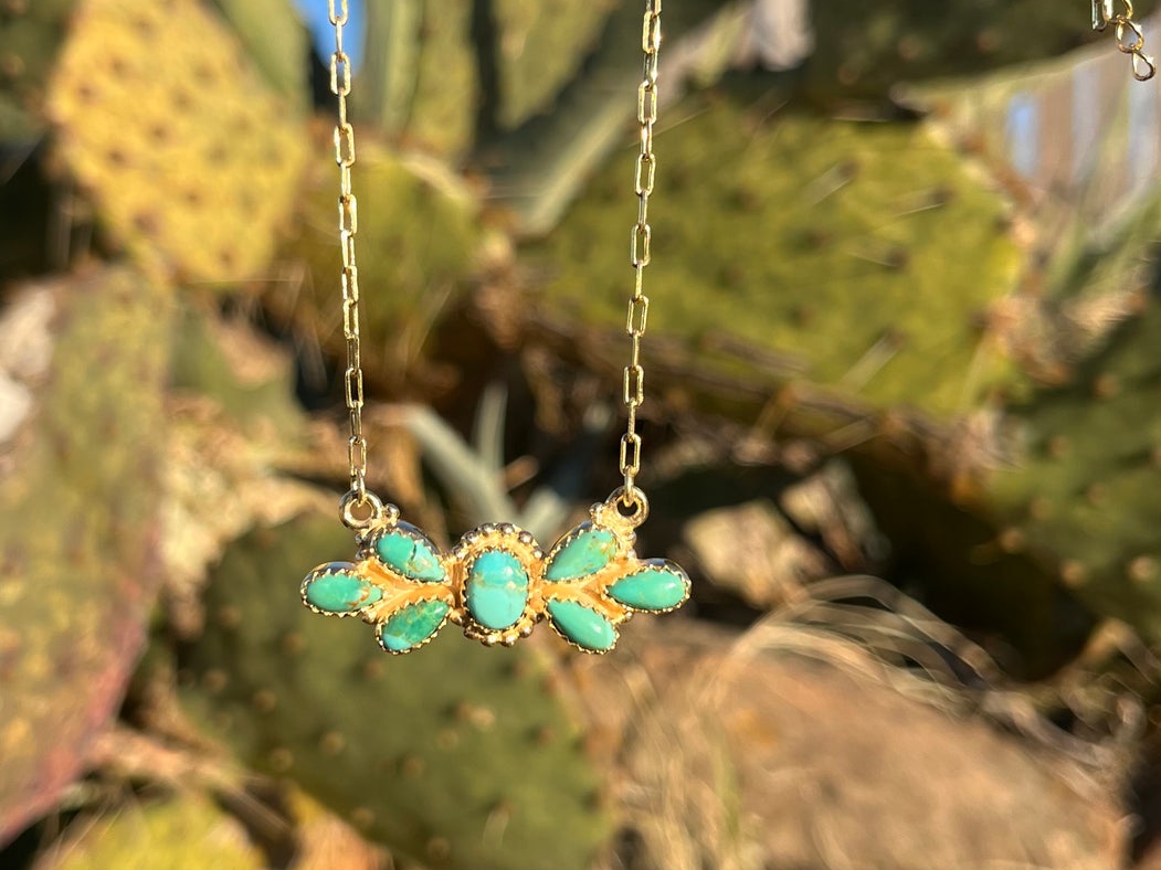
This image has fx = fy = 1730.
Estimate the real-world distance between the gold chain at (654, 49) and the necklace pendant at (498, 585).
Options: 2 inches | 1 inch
2 inches
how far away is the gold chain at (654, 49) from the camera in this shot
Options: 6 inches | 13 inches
6 inches
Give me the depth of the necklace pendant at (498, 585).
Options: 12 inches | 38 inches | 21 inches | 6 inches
6 inches
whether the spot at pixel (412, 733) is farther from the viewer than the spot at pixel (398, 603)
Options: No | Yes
Yes
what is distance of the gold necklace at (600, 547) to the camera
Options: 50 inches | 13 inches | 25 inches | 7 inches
7 inches
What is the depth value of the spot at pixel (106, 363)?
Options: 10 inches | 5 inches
10 inches
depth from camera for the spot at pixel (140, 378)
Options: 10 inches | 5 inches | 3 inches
10 inches
